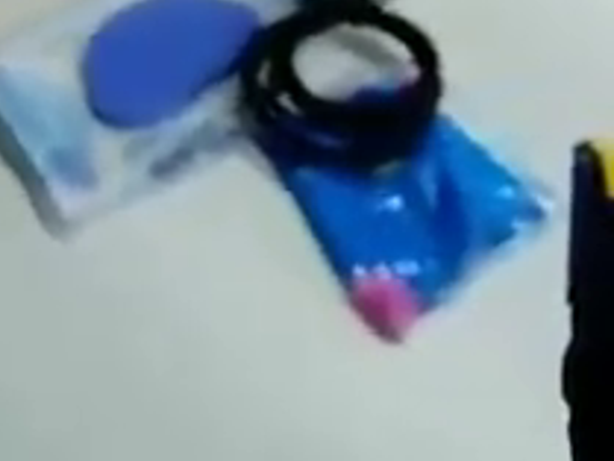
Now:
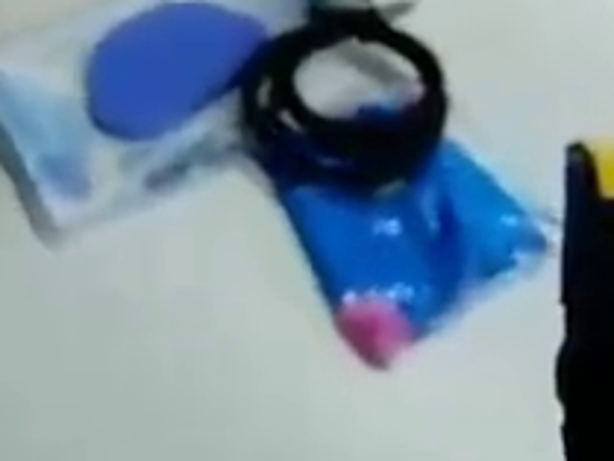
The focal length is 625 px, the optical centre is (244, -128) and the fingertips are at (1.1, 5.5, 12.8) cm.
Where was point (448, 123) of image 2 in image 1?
[442, 101]
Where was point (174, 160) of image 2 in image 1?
[178, 146]
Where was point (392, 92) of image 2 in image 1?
[387, 74]
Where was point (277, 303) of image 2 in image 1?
[285, 281]
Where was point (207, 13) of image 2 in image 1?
[199, 1]
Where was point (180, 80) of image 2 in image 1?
[176, 69]
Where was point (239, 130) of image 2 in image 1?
[239, 116]
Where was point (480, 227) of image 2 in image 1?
[478, 196]
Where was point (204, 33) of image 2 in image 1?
[197, 22]
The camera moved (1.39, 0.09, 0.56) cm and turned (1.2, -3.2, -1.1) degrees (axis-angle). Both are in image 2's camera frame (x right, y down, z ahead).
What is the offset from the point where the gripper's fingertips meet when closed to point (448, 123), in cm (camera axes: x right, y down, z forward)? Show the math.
Same point in image 1: (442, 101)
Lens distortion: too large to triangulate
Estimated depth: about 29.8 cm
Right of the camera: about 10.8 cm
Down from the camera: about 13.3 cm
From the fingertips = (right, down, depth) - fingertips = (10.8, 13.3, 29.8) - (1.1, 5.5, 12.8) = (9.7, 7.8, 17.0) cm
Would the fingertips close on that exact spot? no
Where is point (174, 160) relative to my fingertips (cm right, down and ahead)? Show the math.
Same point in image 1: (178, 146)
Lens distortion: noticeable, but triangulation still works here
Without the rotation = (178, 146) rotated by (-1.2, 3.2, 1.1) degrees = (207, 159)
Disparity in x = 207 - 174 = 33 px
Pixels from centre = 207 - 244 = -37 px
Depth = (focal length * move right - pixels from centre * move ahead) / disparity = (625 * 1.39 - (-37) * 0.56) / 33 = (868.75 - (-20.72)) / 33 = 889.47 / 33 = 27.0 cm
Right of the camera: about -3.3 cm
Down from the camera: about 13.5 cm
From the fingertips = (right, down, depth) - fingertips = (-3.3, 13.5, 27.0) - (1.1, 5.5, 12.8) = (-4.4, 8.0, 14.2) cm
Would the fingertips close on that exact spot? no
